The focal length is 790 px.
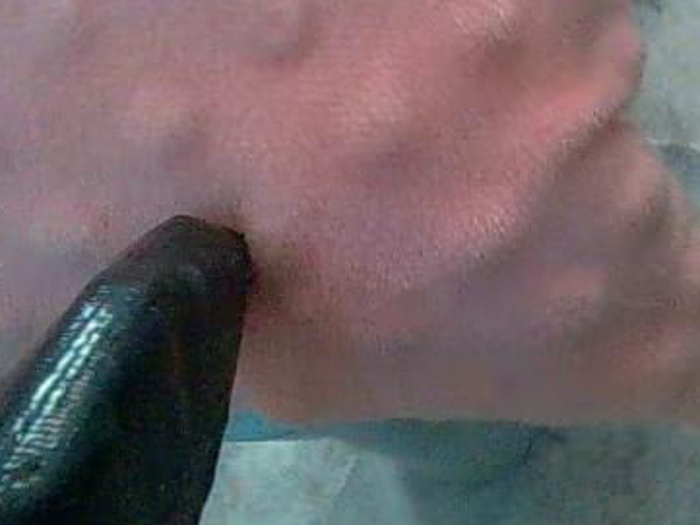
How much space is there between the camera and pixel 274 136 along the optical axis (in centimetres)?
9.6

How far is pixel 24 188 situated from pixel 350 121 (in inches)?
1.69

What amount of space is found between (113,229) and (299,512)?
1.247 feet

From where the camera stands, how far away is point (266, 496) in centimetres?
46.1

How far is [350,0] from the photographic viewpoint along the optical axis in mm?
97

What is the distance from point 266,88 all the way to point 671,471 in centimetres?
38.2

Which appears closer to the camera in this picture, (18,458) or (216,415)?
(18,458)

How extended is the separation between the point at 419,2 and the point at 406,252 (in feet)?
0.102

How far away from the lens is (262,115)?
96 millimetres

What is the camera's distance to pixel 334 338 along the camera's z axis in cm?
10.4

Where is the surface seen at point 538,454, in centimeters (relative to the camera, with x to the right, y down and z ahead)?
(10.3, 10.4, 42.9)

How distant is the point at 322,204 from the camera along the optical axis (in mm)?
96

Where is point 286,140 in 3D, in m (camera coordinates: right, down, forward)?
(-0.007, -0.015, 0.095)

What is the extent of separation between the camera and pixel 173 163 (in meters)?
0.098

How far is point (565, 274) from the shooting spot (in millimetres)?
101

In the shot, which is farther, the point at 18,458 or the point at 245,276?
the point at 245,276

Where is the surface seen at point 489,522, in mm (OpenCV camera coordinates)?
(76, 139, 430)

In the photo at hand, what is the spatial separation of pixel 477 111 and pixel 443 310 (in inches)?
1.01

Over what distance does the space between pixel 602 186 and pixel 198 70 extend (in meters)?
0.053

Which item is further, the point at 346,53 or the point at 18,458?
the point at 346,53

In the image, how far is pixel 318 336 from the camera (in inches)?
4.09
